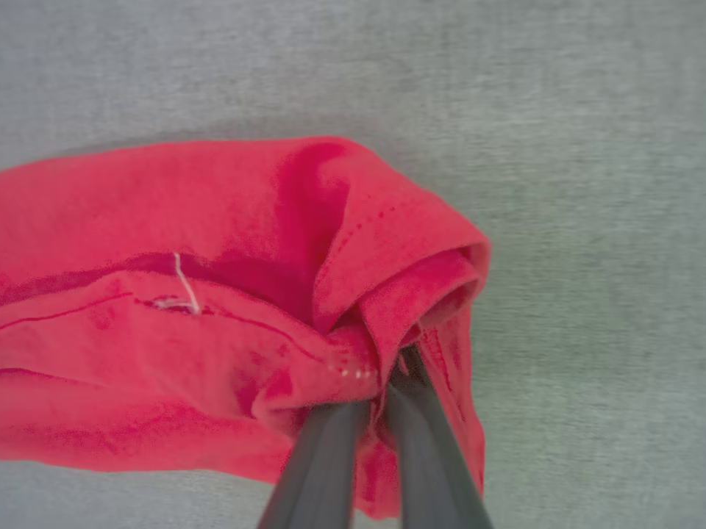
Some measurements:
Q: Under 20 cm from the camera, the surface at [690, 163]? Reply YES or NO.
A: YES
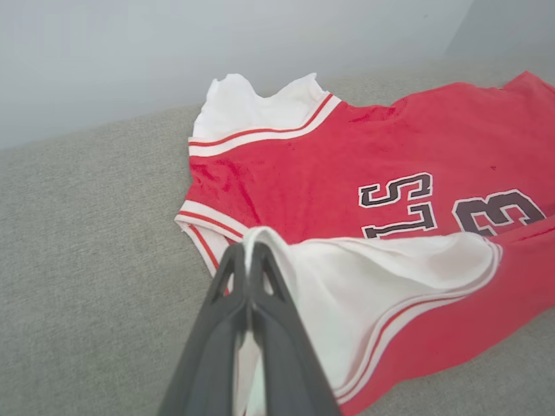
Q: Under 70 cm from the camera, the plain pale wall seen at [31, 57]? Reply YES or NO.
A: YES
